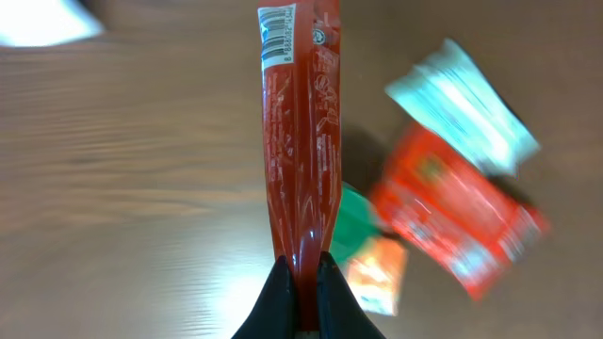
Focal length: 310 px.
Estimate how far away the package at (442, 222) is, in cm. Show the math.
Real size ≈ 9.4 cm
Edges: (421, 248), (482, 176)
Size in the image = √((482 - 421)² + (248 - 176)²) = 94 px
Distance from the camera = focal length × real size / size in the image = 310 × 9.4 / 94 = 31.0 cm
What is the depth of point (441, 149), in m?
0.311
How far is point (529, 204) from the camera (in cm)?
32.9
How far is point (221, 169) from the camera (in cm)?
34.5
